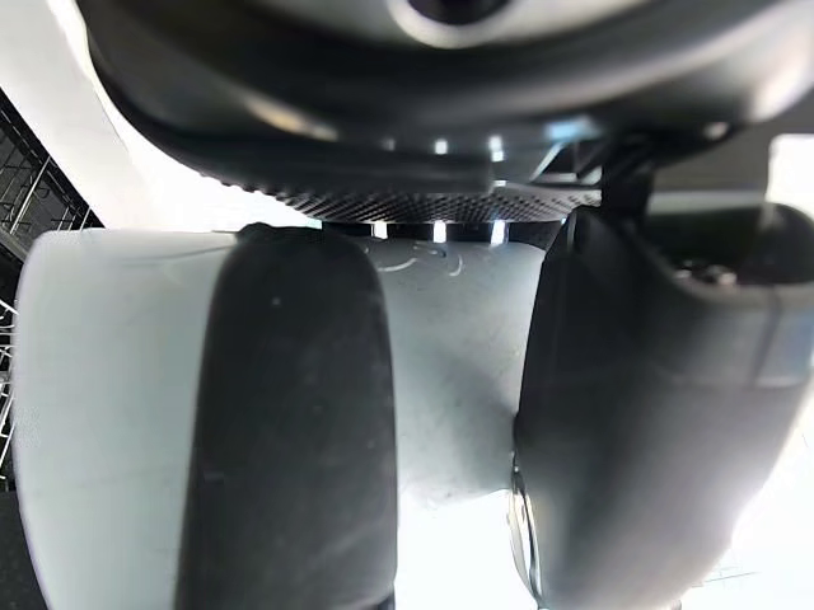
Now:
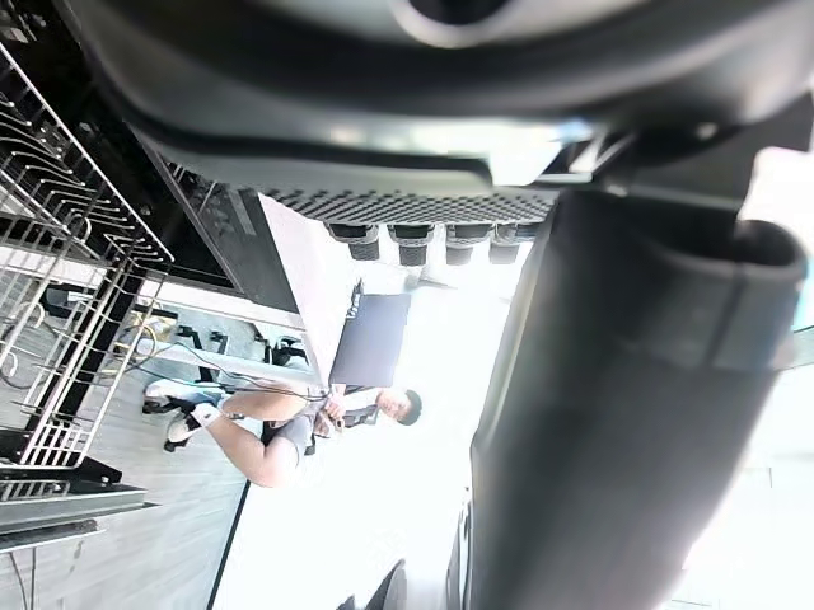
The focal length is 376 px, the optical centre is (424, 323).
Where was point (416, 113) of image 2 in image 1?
moved
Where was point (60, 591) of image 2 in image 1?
out of view
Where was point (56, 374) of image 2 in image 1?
out of view
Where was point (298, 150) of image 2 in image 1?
on the gripper
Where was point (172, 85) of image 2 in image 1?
on the gripper
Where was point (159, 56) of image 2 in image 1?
on the gripper
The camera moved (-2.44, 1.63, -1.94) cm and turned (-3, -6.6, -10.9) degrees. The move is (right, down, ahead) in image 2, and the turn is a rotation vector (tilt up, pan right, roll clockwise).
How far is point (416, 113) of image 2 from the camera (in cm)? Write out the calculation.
Same point in image 1: it moved, so can't triangulate
Estimated depth ≈ 4.5 cm
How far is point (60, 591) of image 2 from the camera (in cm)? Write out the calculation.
Same point in image 1: out of view, so can't triangulate
Estimated depth ≈ 129.6 cm
